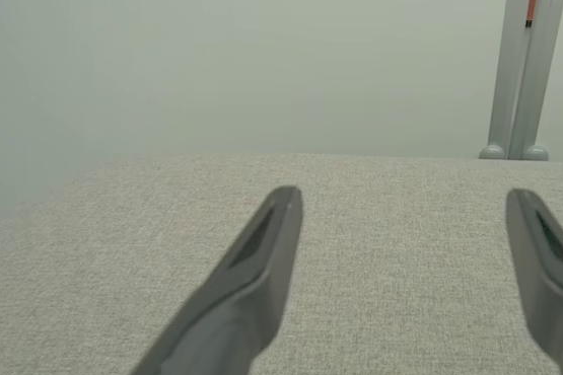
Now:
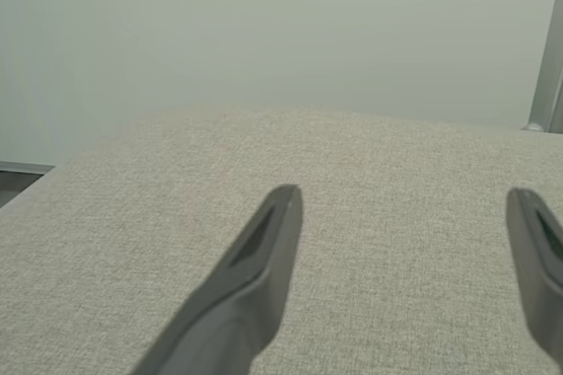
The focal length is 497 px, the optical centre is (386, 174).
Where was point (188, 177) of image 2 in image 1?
[110, 246]
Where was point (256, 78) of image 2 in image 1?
[201, 117]
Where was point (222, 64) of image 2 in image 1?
[165, 104]
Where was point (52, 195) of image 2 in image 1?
out of view
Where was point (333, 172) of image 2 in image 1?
hidden
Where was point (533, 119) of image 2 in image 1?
[492, 140]
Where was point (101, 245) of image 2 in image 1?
[5, 339]
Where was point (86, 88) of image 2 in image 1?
[21, 138]
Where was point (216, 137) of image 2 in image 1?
[145, 194]
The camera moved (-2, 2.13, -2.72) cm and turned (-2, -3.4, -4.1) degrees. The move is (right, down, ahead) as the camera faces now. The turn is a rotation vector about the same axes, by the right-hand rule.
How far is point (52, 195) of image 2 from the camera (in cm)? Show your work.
In image 1: out of view, so can't triangulate
Depth ≈ 36.0 cm
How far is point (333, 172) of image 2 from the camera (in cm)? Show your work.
In image 1: hidden, so can't triangulate
Depth ≈ 37.2 cm
